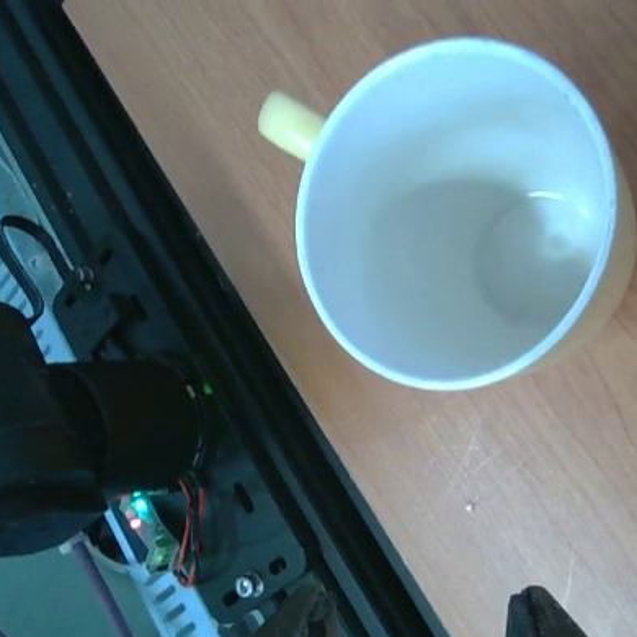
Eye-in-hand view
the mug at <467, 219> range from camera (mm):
228
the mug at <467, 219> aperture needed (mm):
81
